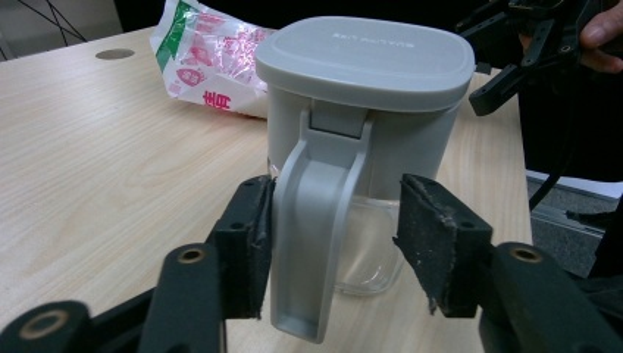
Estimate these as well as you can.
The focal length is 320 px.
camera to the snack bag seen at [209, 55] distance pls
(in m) ~0.291 m
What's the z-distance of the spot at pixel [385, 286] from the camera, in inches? ~6.6 in
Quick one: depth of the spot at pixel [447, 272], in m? ~0.073 m
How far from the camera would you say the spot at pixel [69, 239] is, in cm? ~18.2 cm
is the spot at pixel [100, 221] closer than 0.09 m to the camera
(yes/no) no
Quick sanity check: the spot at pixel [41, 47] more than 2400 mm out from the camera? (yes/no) no
